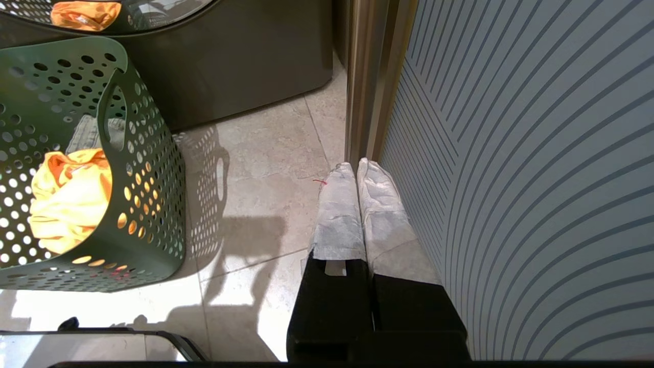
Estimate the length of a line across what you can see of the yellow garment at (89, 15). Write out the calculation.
Real size ~ 10.7 cm
Opposite edges: (50, 15), (117, 16)
Size in the image = sqrt((117 - 50)**2 + (16 - 15)**2) = 67 px
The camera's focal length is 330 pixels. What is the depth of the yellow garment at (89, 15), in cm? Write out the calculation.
Depth = focal length * real size / size in the image = 330 * 10.7 / 67 = 52.7 cm
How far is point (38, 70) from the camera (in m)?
0.574
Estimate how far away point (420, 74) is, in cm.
31.4
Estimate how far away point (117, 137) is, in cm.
64.5
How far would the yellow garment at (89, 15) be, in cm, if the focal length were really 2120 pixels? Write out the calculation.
Depth = focal length * real size / size in the image = 2120 * 10.7 / 67 = 338.6 cm
